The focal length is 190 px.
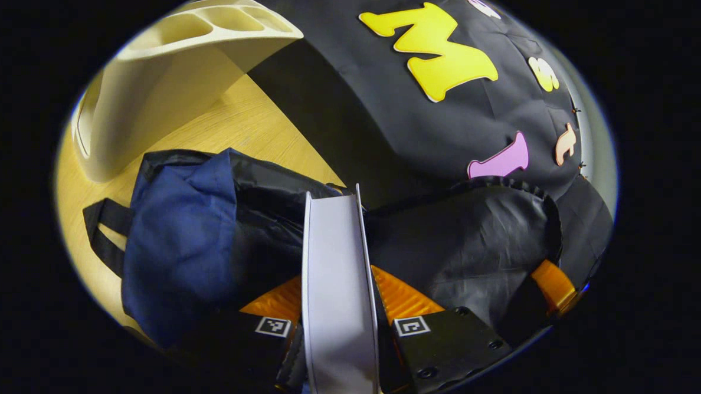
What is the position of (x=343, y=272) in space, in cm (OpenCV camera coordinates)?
(-0.4, 5.4, 10.9)

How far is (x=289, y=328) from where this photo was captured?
2.42 inches

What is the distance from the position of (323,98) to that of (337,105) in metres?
0.040

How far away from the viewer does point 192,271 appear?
0.306ft

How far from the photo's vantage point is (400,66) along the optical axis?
12.97 inches

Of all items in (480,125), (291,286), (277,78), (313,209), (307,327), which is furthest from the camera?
(480,125)

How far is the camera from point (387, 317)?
80 millimetres

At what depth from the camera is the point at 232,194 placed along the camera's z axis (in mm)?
147

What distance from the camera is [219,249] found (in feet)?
0.425

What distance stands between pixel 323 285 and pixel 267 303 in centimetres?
3.8

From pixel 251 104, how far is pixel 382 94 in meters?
0.294

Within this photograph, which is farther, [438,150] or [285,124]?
[438,150]

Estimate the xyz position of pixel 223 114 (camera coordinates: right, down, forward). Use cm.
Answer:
(-20.3, -15.1, 22.2)

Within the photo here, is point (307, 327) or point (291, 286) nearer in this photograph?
point (307, 327)

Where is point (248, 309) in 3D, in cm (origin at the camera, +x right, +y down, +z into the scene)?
(-5.7, 7.3, 7.5)

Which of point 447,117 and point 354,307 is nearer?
point 354,307

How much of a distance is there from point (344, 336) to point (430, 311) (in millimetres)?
50

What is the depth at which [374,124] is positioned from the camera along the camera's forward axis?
0.419m

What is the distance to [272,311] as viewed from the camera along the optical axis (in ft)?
0.261

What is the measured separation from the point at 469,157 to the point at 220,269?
1.985ft

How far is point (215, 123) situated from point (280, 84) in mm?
229

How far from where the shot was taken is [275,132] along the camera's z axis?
0.346 meters

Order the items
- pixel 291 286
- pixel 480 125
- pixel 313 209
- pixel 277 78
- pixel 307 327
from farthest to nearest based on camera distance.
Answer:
pixel 480 125, pixel 277 78, pixel 313 209, pixel 291 286, pixel 307 327
